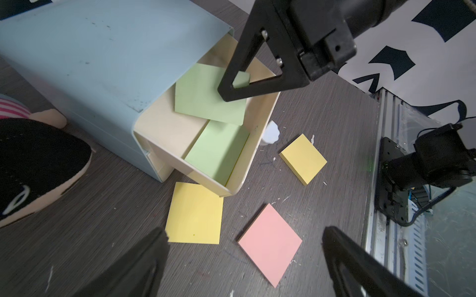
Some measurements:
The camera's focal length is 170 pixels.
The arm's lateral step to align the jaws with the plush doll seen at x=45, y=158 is two hundred two millimetres left.
